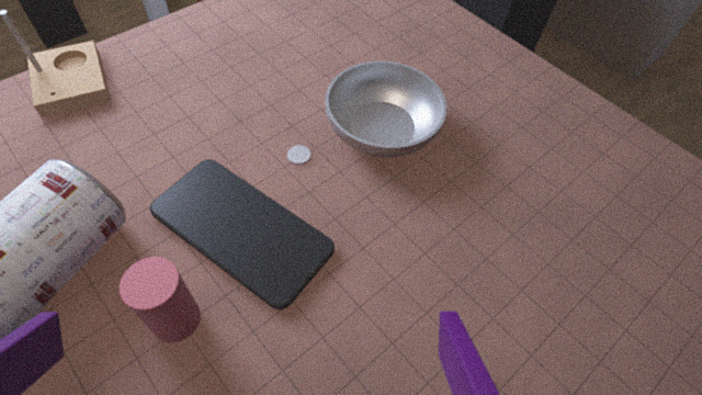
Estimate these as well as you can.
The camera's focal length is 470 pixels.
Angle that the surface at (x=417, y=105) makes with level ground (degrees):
38
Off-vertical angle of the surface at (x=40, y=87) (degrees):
90
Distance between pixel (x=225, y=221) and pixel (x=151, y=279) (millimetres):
95
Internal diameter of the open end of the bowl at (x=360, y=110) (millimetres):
102
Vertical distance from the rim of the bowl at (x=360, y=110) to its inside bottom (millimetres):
30
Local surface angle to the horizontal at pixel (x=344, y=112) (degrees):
34
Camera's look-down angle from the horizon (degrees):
56
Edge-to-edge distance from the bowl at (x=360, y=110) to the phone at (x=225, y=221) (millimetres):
76
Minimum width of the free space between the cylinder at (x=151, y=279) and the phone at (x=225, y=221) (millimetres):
29
